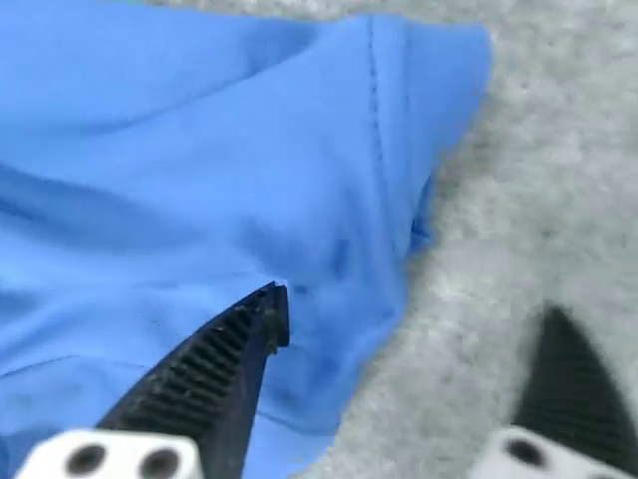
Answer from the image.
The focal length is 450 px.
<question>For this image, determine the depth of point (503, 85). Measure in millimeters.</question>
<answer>In this image, the depth of point (503, 85) is roughly 126 mm.</answer>
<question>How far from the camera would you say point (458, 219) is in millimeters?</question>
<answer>Point (458, 219) sits 141 mm from the camera.</answer>
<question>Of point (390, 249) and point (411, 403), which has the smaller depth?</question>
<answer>Between point (411, 403) and point (390, 249), the nearer to the camera turns out to be point (390, 249).</answer>
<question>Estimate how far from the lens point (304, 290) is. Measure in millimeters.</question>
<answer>Along the camera's viewing axis, point (304, 290) is 140 mm out.</answer>
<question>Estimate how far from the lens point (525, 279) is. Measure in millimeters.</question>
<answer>From the look of it, point (525, 279) is 147 mm from the camera.</answer>
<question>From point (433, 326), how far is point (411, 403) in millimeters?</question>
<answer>The distance separating point (433, 326) and point (411, 403) is roughly 34 mm.</answer>
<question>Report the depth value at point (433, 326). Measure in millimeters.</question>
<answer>Point (433, 326) appears at a camera distance of 156 mm.</answer>
